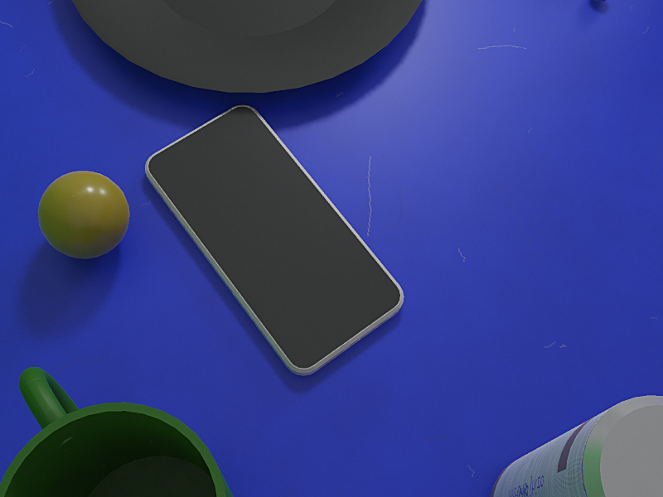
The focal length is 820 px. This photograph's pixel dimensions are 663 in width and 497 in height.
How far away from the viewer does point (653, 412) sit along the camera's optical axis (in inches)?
10.27

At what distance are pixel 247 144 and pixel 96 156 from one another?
81mm

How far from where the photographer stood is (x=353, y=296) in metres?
0.404

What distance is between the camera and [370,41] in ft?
1.493

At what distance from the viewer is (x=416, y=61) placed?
1.542 ft

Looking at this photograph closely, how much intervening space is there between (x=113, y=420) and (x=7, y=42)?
26.5 cm

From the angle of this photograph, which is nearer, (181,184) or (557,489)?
(557,489)

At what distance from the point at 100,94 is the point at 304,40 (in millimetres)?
117

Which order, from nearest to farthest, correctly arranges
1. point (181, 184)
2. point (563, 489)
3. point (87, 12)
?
point (563, 489) < point (181, 184) < point (87, 12)

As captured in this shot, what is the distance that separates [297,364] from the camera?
1.276 ft

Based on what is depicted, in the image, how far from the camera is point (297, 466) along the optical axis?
1.242 ft

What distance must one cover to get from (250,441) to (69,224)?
0.131 metres

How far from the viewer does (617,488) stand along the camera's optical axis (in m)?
0.251

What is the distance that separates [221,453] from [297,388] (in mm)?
47

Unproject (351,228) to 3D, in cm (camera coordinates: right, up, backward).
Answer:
(1.0, 1.0, -41.9)

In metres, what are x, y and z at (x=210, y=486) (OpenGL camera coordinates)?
(-0.055, -0.108, -0.369)

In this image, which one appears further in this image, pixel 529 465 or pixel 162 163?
pixel 162 163

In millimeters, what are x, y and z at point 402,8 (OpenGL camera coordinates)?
(40, 137, -464)

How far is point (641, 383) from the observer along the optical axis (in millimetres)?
403

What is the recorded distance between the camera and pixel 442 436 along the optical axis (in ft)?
1.272

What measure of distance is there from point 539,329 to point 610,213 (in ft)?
0.262

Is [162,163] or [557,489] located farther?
[162,163]

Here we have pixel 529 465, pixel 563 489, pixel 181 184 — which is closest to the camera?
pixel 563 489
